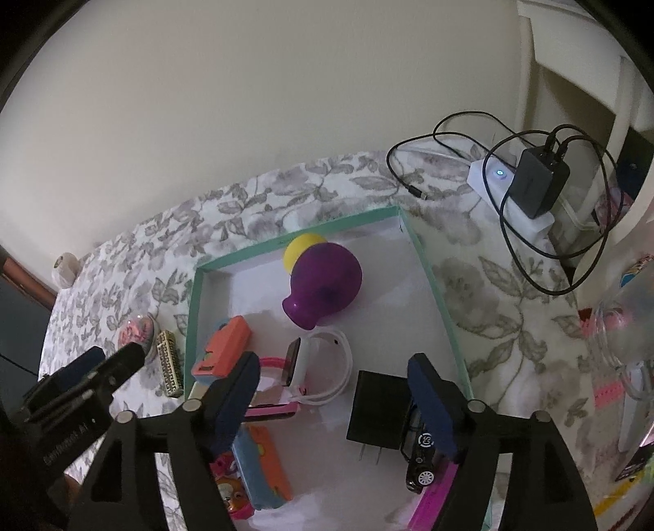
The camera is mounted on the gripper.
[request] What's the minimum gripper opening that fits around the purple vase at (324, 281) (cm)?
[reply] about 7.1 cm
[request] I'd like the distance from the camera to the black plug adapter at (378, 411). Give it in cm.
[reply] about 14.9 cm
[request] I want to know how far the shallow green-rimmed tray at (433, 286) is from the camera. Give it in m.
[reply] about 0.185 m
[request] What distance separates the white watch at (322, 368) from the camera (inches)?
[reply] about 7.8 in
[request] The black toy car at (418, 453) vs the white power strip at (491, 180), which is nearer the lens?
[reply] the black toy car
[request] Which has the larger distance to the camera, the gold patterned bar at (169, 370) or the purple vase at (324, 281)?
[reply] the gold patterned bar
